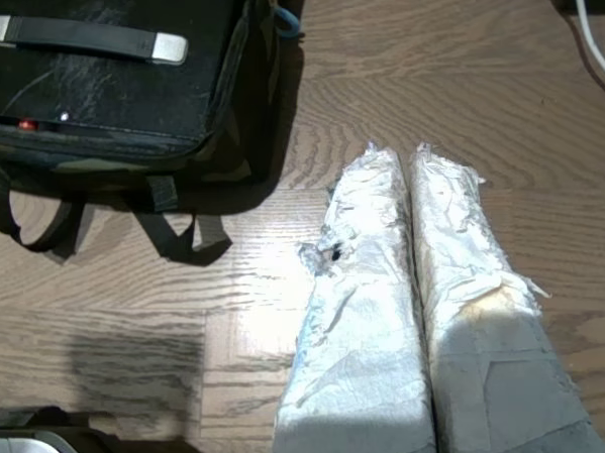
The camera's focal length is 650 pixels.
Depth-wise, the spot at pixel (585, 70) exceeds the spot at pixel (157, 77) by 11.2 cm.
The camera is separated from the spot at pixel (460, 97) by 73.3 cm.
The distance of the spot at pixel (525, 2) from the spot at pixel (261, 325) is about 48.3 cm.
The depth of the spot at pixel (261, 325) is 70.3 cm.
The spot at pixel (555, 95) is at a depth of 71.9 cm.
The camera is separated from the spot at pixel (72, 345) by 72.0 cm.
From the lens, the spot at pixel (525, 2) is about 74.8 cm away.
